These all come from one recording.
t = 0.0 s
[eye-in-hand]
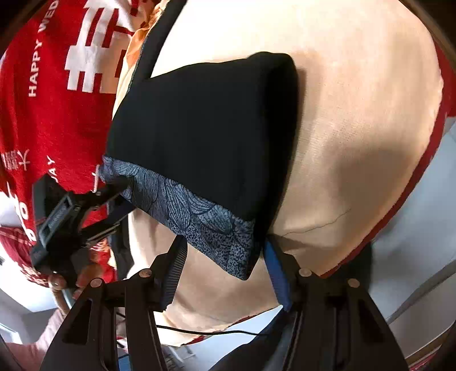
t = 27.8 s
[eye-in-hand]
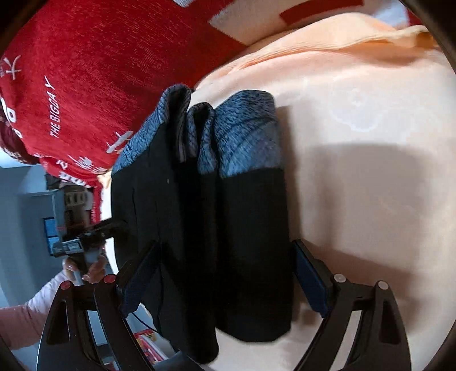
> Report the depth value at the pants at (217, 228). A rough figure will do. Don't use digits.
Ten centimetres.
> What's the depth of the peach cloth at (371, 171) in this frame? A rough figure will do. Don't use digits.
Eight centimetres.
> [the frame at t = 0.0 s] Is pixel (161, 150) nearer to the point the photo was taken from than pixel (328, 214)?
Nope.
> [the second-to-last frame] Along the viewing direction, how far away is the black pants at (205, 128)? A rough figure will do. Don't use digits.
Eleven centimetres.
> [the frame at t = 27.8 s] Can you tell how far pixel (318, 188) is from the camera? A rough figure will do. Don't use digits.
Ten centimetres.
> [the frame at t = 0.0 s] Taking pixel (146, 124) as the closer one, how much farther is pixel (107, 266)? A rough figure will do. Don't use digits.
Sixty-seven centimetres.
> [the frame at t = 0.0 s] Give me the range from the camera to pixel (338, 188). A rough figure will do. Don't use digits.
Eight centimetres.
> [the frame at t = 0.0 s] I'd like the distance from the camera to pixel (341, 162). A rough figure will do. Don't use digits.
Eight centimetres.
